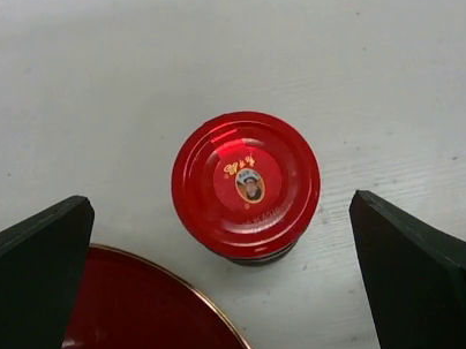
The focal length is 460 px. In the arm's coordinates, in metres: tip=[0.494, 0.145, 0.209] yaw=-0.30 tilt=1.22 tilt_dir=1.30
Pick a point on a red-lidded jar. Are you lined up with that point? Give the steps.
Red-lidded jar: pixel (245, 184)
Where the gripper would land if lowered vertically: (234, 229)
Error right in the picture ≈ 0.006 m
Error up in the picture ≈ 0.019 m
Picture right, in the arm's axes = (cos(yaw), sin(yaw)) = (cos(-0.30), sin(-0.30)) = (0.955, -0.296)
Picture up, in the arm's axes = (-sin(yaw), cos(yaw)) = (0.296, 0.955)
Move = error right × picture right + error up × picture up = 0.006 × (0.955, -0.296) + 0.019 × (0.296, 0.955) = (0.011, 0.016) m
New position = tip + move = (0.494, 0.145) + (0.011, 0.016) = (0.505, 0.161) m
Length of the move = √(0.011² + 0.016²) = 0.019 m
Lined up (within 0.02 m)? 0.019 < 0.02, so yes
